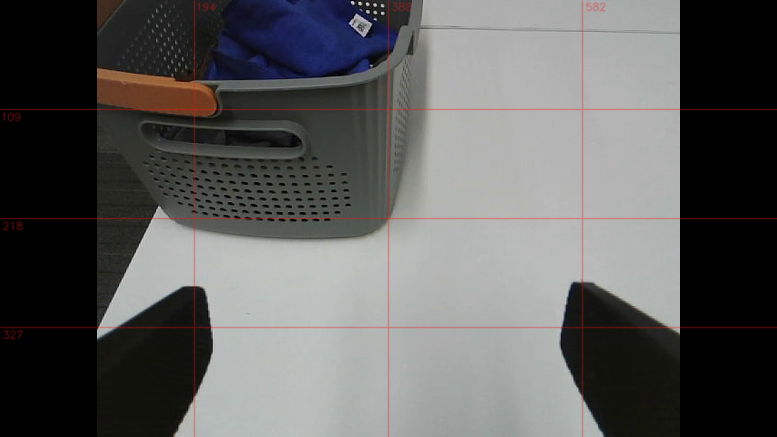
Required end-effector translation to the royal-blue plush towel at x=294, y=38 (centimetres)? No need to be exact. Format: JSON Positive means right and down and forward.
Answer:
{"right_cm": -9, "down_cm": -6, "forward_cm": 41}
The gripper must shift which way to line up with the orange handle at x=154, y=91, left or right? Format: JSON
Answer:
{"answer": "left"}
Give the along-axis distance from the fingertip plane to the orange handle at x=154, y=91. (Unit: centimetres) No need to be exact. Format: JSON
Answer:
{"answer_cm": 19}
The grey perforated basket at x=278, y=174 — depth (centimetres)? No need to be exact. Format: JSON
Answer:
{"answer_cm": 35}
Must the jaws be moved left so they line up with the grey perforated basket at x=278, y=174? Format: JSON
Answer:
{"answer": true}
